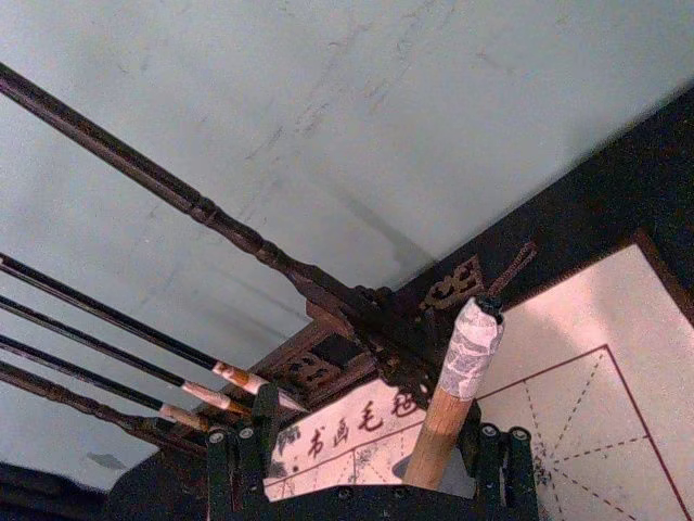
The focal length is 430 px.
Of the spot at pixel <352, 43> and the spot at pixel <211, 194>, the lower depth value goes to the spot at pixel <352, 43>.
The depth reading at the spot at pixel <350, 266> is 40.8 cm.
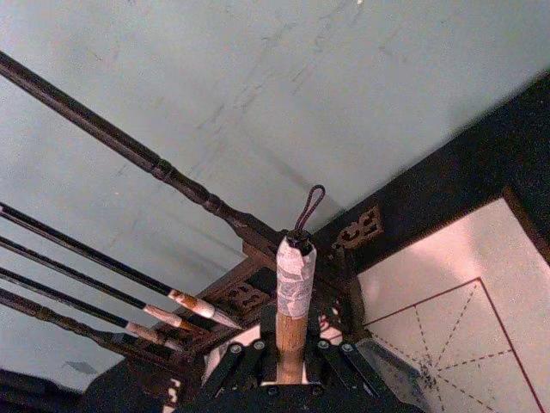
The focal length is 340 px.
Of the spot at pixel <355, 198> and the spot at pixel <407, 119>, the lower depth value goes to the spot at pixel <407, 119>.
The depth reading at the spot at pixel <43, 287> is 29.6 cm.
